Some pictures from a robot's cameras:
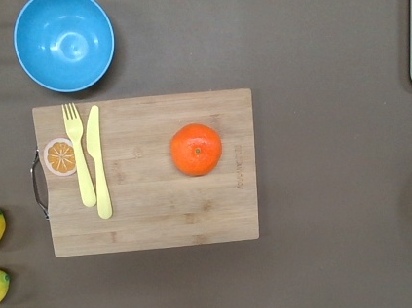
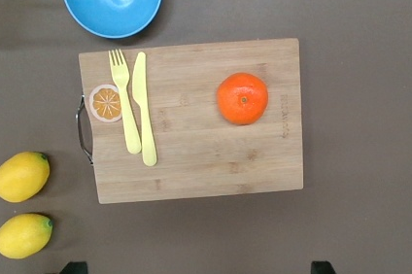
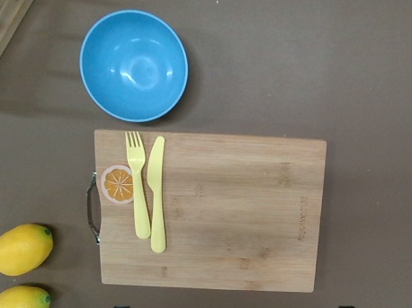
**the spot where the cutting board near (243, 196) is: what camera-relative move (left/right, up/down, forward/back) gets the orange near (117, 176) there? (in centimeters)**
right 18.0 / down 2.9 / forward 1.2

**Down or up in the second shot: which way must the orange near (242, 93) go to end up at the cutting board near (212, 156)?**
down

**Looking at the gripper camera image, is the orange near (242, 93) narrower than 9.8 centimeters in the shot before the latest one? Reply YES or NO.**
YES.

